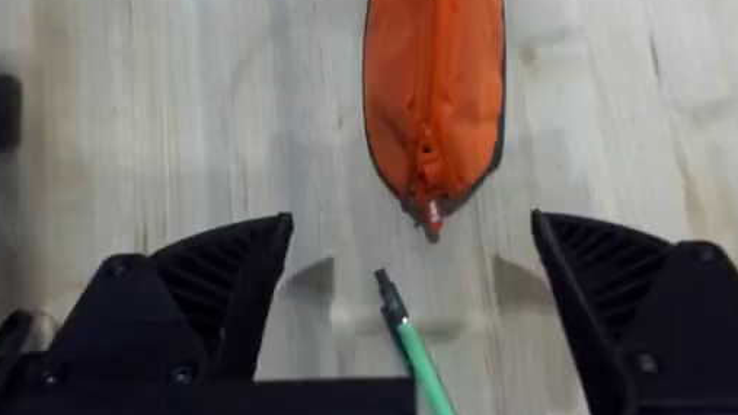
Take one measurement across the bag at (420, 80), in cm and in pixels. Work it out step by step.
True size ≈ 8.1 cm
Endpoints: (363, 80), (504, 80)
Size in the image = 504 - 363 = 141 px
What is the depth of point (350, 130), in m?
0.34
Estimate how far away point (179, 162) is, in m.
0.34
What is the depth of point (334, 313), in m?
0.32
